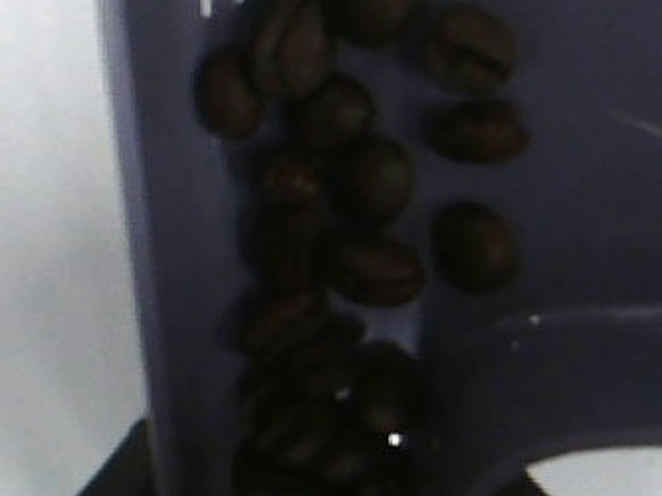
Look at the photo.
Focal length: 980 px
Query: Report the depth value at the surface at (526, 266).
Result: Roughly 117 mm.
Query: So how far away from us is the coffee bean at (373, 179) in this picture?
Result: Somewhere near 108 mm.
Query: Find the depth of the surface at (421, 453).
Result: Its depth is about 118 mm.
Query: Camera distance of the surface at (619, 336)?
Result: About 118 mm from the camera.
